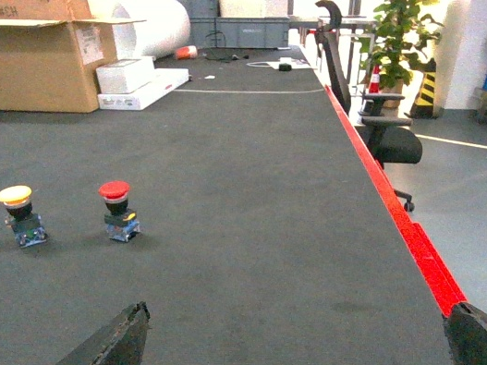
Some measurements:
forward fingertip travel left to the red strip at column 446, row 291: 0.274 metres
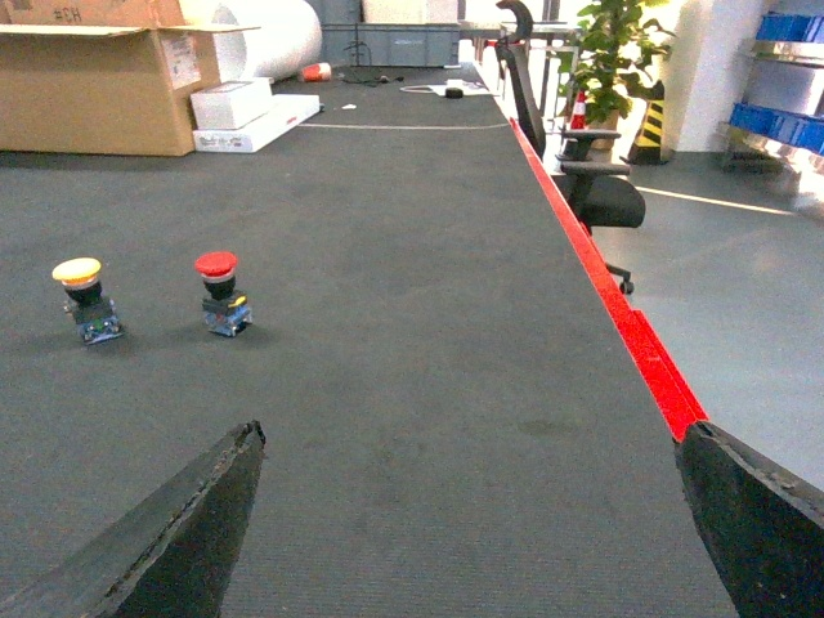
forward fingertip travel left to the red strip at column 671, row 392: 0.293 metres
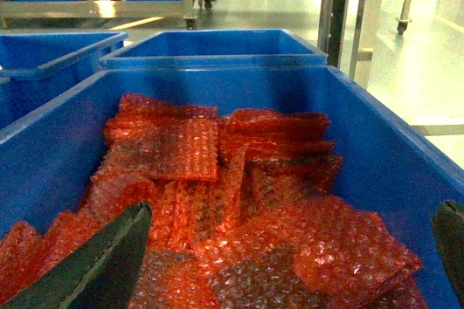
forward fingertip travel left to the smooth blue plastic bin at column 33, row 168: 0.174 metres
